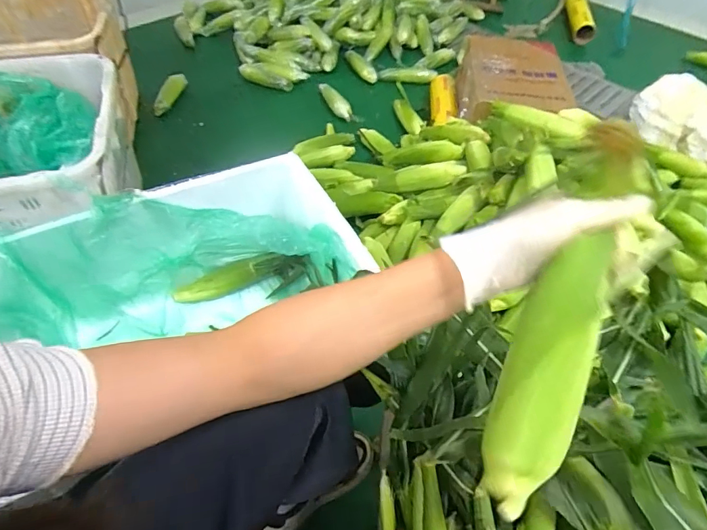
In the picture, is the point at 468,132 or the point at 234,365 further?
the point at 468,132

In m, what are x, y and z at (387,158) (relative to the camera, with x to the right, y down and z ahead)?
(0.097, -0.309, 1.243)

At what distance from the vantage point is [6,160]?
0.940 meters

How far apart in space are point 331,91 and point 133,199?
0.990 meters

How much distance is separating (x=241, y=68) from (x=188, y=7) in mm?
444

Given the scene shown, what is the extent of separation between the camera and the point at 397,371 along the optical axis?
499 mm

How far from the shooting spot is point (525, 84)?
1322mm

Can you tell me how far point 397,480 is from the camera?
17.42 inches

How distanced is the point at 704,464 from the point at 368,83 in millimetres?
1573

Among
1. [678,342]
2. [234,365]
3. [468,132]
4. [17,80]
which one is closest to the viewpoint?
[234,365]

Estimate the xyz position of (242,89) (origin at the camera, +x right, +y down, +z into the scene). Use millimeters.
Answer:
(-405, -637, 1553)

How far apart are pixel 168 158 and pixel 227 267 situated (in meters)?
0.687

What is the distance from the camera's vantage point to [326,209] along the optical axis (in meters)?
0.876

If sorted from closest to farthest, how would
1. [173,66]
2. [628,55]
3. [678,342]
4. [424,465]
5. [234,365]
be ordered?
[234,365] → [424,465] → [678,342] → [173,66] → [628,55]

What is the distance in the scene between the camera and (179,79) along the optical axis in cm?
138.9

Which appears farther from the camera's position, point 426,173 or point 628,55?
point 628,55

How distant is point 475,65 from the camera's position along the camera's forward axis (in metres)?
1.373

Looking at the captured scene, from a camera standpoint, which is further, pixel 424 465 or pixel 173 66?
pixel 173 66

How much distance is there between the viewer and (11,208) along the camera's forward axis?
78.8cm

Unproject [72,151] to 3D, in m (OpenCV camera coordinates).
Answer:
(-0.585, -0.235, 0.888)

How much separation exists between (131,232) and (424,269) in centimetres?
69.0

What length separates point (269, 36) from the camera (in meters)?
1.645

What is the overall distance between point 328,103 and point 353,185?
1.682ft
